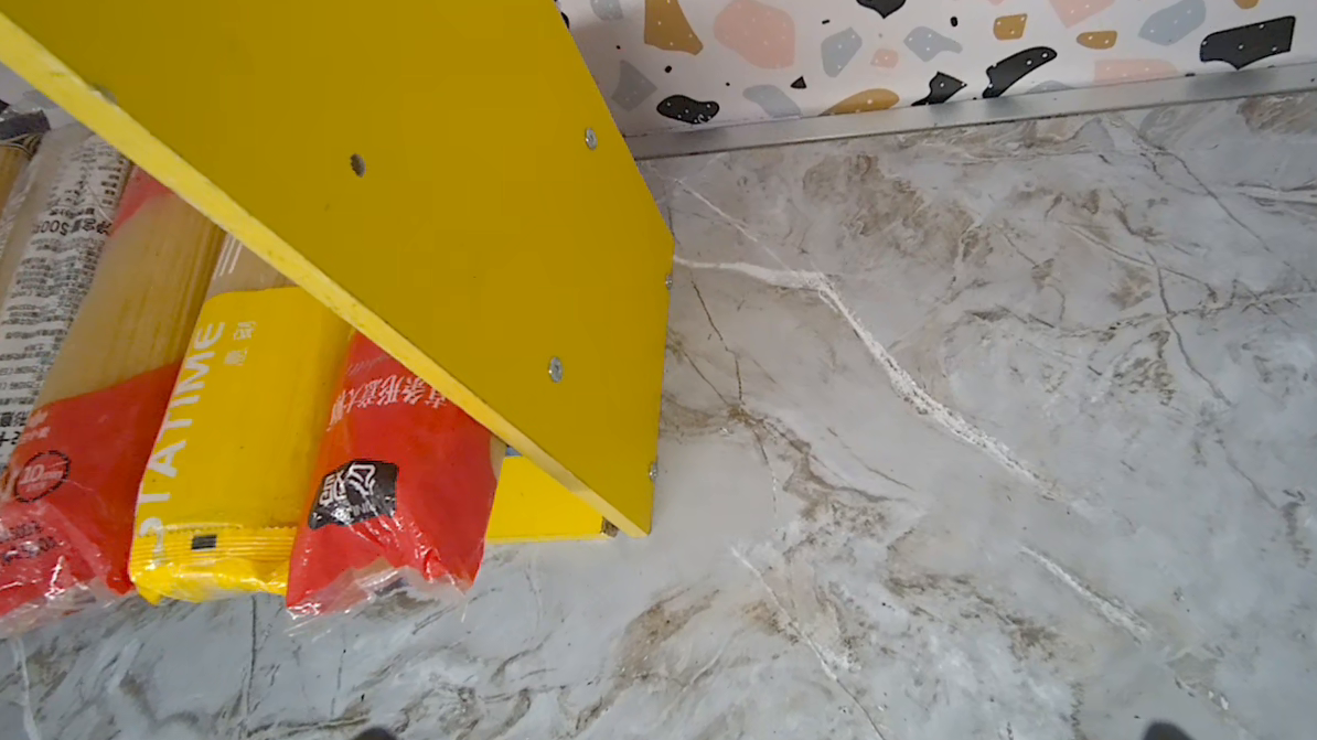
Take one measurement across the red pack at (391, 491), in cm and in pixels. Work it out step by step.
Physical size ≈ 6.5 cm
Opposite edges: (316, 471), (489, 517)
Apparent size = sqrt((489 - 316)^2 + (517 - 471)^2) = 179 px
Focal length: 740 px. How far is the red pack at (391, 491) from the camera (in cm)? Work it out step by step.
Distance = focal length * physical size / apparent size = 740 * 6.5 / 179 = 26.9 cm
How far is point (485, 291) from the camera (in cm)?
28.8
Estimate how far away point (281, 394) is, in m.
0.320
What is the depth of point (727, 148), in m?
0.568
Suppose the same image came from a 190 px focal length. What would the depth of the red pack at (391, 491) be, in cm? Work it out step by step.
Distance = focal length * physical size / apparent size = 190 * 6.5 / 179 = 6.9 cm
